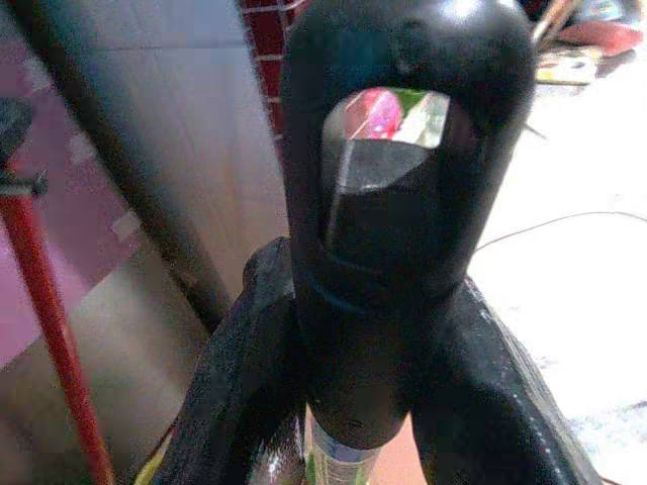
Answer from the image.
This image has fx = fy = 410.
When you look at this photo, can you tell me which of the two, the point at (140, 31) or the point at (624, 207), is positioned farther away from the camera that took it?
The point at (624, 207).
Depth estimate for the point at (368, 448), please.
Approximately 8.6 cm.
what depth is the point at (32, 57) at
Approximately 51.4 cm.
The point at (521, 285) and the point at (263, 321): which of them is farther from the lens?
The point at (521, 285).
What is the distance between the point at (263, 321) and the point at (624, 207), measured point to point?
Approximately 138.6 cm.
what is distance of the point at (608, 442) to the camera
Approximately 74.0 cm.
